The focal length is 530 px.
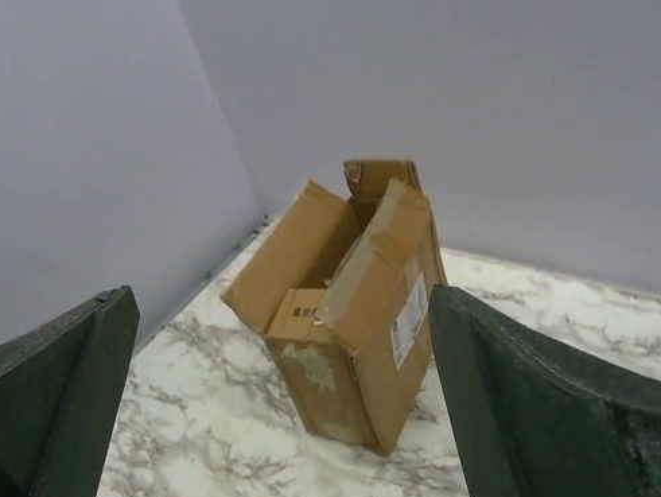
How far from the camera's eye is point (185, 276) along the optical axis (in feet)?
3.63

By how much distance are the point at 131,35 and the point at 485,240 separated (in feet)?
2.37

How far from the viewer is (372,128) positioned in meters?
0.92

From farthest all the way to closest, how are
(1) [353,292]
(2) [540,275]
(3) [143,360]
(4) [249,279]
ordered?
(3) [143,360] → (2) [540,275] → (4) [249,279] → (1) [353,292]

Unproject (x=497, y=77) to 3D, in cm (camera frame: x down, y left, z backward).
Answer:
(-23.8, -23.1, -73.7)

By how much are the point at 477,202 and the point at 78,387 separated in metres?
0.84

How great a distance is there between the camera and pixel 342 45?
0.84m

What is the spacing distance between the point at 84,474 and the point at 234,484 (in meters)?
0.67

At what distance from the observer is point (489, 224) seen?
2.994 ft

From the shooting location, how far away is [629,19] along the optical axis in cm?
60.7

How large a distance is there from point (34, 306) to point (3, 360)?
0.88 metres

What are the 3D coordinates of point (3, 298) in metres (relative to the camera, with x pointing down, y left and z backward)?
(0.080, 0.521, -0.809)

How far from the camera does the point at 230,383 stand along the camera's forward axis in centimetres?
86.5

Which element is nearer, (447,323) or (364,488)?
(447,323)

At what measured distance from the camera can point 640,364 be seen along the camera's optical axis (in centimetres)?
73.1

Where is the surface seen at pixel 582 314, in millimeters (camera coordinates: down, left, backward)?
(98, -377, -813)

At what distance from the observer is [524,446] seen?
0.11 meters

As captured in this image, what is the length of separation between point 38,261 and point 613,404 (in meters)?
0.93

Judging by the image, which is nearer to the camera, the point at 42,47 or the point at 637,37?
the point at 637,37

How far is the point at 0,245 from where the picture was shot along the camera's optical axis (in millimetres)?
790

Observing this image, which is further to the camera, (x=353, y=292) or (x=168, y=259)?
(x=168, y=259)

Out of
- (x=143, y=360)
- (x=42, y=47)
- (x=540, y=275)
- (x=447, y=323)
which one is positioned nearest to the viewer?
(x=447, y=323)

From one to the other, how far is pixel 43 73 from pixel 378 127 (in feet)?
1.81
